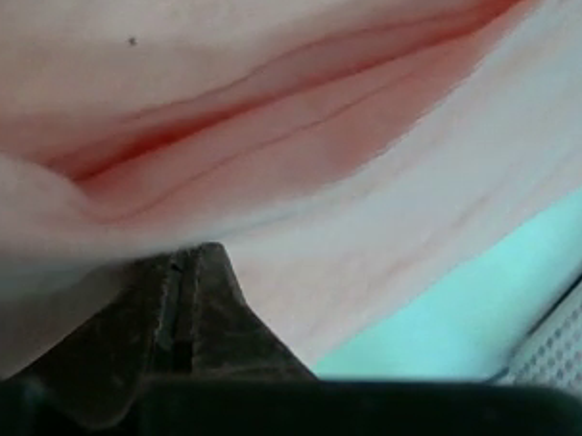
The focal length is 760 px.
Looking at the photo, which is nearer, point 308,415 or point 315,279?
point 308,415

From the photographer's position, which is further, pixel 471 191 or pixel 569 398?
pixel 471 191

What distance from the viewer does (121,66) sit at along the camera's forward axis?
0.377 feet

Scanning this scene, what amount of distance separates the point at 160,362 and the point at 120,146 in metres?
0.052

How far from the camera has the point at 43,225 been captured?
0.378 ft

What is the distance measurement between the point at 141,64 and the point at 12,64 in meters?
0.024

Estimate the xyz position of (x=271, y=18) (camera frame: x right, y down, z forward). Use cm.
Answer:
(-0.4, -3.8, 14.0)

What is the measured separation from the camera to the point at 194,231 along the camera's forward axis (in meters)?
0.144

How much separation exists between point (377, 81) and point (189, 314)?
0.096 meters

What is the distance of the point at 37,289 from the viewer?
0.404 ft

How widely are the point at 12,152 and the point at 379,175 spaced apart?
10.8cm

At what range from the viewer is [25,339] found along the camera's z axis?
128 millimetres

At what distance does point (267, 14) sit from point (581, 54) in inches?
5.87

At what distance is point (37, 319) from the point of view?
5.01 inches

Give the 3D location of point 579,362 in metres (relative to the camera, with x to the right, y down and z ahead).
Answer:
(0.239, 0.119, 0.663)

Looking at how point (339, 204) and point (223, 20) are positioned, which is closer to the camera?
point (223, 20)

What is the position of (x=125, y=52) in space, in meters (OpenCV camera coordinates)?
(-0.026, -0.026, 0.115)

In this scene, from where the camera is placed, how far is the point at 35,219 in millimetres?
113

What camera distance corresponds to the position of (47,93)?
0.345ft

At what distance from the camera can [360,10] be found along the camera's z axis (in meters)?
0.162

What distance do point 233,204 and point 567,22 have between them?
130 millimetres

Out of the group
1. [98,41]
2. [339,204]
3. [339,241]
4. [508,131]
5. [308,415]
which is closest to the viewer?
[308,415]

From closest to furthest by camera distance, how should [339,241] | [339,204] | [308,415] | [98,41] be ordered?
[308,415], [98,41], [339,204], [339,241]
